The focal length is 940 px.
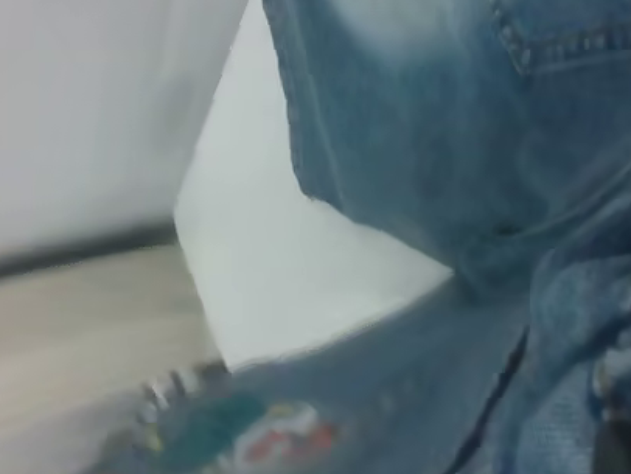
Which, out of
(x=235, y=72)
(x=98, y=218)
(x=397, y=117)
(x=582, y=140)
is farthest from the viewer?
(x=98, y=218)

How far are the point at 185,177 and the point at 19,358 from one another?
12.01 inches

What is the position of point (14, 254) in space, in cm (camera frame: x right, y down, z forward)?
(-35.5, 2.0, 112.5)

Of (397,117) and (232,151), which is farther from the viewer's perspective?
(232,151)

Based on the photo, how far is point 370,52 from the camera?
0.468 m

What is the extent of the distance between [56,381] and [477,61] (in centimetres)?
84.4

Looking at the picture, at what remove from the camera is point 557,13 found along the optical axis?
33.3 cm

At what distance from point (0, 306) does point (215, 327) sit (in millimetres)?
273

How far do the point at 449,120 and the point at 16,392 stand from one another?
32.14 inches

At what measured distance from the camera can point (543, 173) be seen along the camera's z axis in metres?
0.368

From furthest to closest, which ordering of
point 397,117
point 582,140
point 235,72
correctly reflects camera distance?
point 235,72, point 397,117, point 582,140

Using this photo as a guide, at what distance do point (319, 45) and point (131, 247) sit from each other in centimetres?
75.3

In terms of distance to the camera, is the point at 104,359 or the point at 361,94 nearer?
the point at 361,94

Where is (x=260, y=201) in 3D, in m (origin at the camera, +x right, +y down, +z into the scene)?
(-0.045, -0.029, 0.767)

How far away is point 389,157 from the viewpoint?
479 millimetres

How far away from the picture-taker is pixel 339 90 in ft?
1.679

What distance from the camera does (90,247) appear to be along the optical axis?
3.923ft

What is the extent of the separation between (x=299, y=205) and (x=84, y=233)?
0.528 metres

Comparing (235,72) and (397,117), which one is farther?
(235,72)

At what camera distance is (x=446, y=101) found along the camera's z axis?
41.6 centimetres

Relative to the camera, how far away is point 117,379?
114.9 cm

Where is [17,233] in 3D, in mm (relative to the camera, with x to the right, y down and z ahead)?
(-335, -4, 1071)

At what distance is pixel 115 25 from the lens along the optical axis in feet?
2.405
